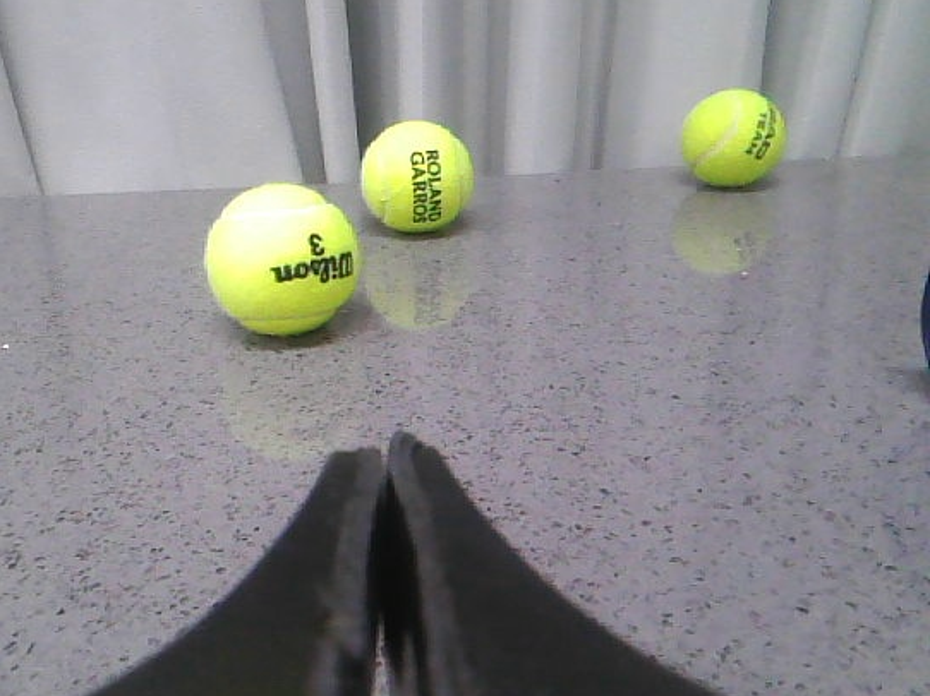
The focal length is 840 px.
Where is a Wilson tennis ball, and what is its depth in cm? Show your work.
Position in the image: (280, 244)
Edge pixels: (205, 259), (357, 259)
Size in the image = 357 − 205 = 152 px
Real size ≈ 6.6 cm
Depth = focal length × real size / size in the image = 840 × 6.6 / 152 = 36.5 cm
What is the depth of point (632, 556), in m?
0.236
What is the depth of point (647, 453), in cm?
28.2
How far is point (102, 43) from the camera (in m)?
0.597
